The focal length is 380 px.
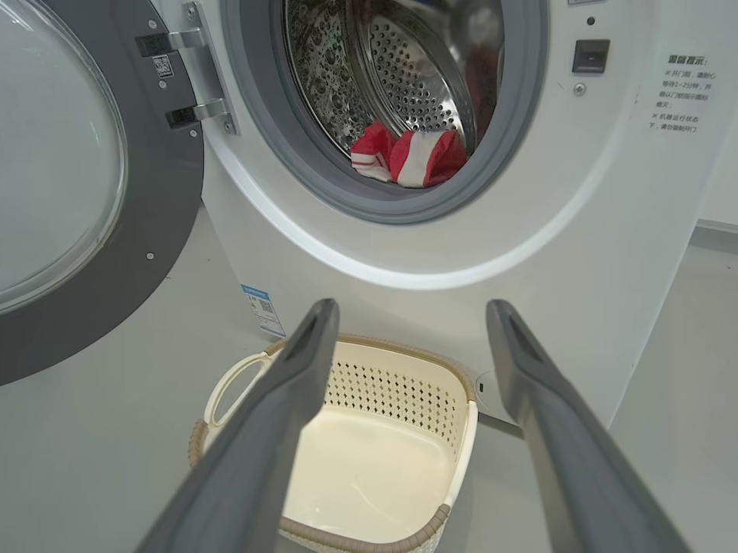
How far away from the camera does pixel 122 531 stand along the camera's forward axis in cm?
47.3

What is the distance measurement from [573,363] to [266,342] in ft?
1.72

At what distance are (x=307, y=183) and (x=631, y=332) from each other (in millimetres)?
365

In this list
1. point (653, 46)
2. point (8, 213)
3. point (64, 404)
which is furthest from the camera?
point (64, 404)

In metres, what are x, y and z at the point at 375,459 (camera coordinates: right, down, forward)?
(0.008, 0.244, 0.505)

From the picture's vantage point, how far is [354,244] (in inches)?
18.42

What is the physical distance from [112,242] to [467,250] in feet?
1.18

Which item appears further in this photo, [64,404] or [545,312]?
[64,404]

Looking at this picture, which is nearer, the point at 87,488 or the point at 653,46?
the point at 653,46

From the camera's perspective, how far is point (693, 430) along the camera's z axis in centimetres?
47.6

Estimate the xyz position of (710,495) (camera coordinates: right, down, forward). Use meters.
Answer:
(0.410, 0.264, 0.411)

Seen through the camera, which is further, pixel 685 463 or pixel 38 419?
pixel 38 419

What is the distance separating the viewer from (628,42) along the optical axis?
0.22m

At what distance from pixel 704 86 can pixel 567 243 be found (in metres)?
0.14

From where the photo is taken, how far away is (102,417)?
62.1 centimetres

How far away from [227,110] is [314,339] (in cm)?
43.7

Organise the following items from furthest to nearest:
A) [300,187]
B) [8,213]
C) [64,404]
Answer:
[64,404] → [300,187] → [8,213]

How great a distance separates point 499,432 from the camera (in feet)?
1.67

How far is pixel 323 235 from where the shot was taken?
0.49m

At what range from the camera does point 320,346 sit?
0.08 meters

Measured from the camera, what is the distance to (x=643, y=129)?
0.762 ft

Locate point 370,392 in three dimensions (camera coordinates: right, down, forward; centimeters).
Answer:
(0.2, 16.4, 53.5)

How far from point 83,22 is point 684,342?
2.884 ft
